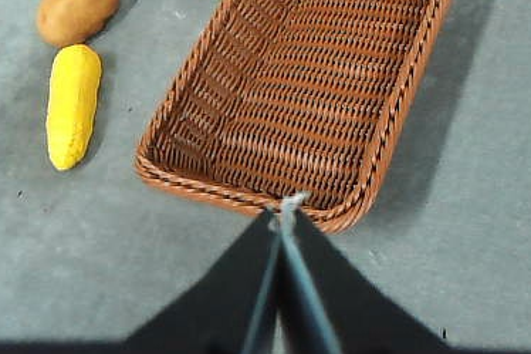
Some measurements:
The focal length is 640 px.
the wicker basket near (288, 98) along-axis offset from the fingertips = 38 cm.
